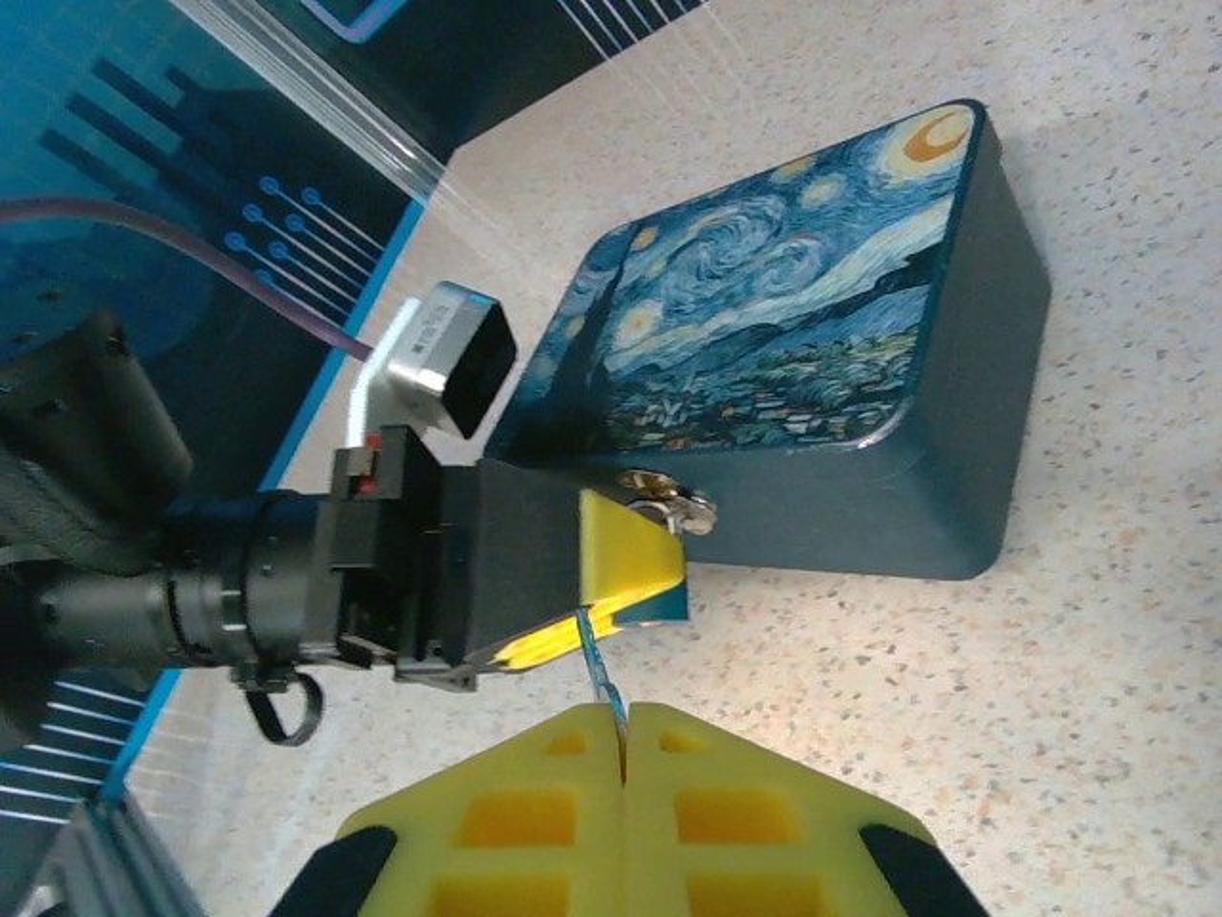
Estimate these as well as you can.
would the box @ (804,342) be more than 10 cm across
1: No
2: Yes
2

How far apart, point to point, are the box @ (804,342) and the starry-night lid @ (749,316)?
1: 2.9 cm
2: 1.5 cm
1

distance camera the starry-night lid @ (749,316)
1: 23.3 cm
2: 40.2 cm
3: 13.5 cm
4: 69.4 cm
1

